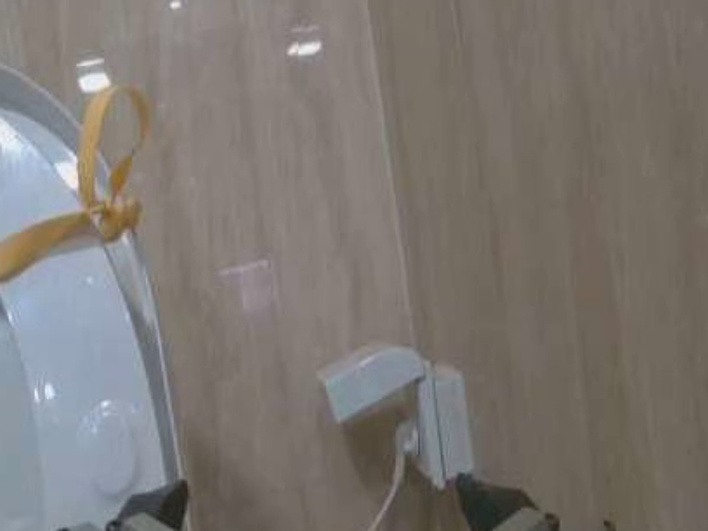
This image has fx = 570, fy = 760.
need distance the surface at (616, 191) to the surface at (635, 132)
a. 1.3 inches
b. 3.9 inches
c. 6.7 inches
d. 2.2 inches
a.
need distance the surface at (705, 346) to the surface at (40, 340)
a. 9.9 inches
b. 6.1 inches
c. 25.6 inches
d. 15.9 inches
d.
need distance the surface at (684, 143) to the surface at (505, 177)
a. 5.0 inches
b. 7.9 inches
b.
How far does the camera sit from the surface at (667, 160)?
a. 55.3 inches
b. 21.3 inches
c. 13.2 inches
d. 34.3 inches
c.
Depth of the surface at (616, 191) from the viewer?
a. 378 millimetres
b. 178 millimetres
a.
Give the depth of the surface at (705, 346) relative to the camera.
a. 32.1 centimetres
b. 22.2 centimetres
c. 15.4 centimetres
a.
